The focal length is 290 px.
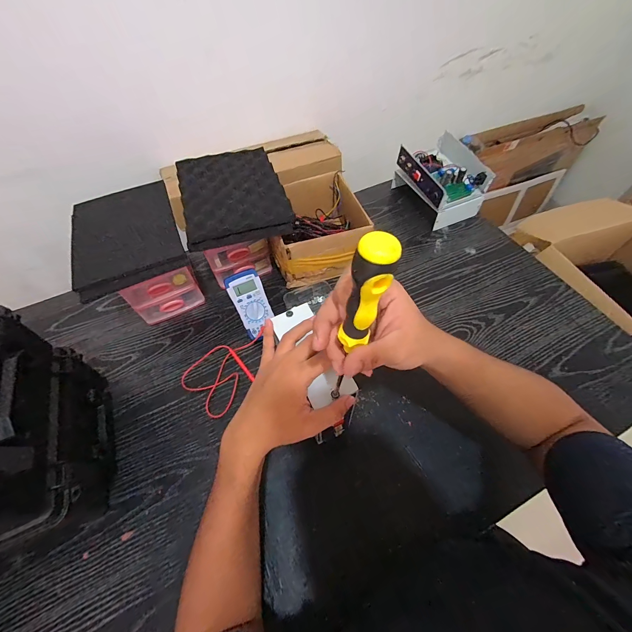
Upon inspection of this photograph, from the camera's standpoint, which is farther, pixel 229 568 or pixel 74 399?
pixel 74 399

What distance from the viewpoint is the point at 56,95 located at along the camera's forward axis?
1029 mm

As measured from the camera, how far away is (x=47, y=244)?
1147 millimetres

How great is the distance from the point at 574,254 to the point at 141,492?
141.8cm

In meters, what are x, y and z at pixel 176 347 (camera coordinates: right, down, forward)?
(-0.294, 0.066, 0.619)

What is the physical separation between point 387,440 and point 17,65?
5.000ft

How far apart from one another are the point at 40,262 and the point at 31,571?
3.752 ft

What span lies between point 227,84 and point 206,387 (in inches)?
52.69

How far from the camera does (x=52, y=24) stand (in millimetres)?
935

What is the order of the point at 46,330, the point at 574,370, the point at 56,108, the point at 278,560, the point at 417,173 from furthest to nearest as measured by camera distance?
the point at 56,108 → the point at 417,173 → the point at 46,330 → the point at 574,370 → the point at 278,560

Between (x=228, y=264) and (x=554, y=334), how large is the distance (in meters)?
0.705

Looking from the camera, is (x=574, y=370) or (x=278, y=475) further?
(x=574, y=370)

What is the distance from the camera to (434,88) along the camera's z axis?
50.45 inches

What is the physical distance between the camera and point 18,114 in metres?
0.982

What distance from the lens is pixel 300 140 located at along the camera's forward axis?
1.040 m

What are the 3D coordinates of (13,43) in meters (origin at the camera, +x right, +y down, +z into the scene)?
(-0.934, -0.842, 0.911)

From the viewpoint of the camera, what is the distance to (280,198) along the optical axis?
573 mm

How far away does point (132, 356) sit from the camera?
1.984 feet

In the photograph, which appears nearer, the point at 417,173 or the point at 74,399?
the point at 74,399

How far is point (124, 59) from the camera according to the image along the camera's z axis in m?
1.071

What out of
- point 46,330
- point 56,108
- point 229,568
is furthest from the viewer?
point 56,108

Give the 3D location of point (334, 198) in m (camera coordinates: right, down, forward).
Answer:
(0.046, -0.297, 0.747)

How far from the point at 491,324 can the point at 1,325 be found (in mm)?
811
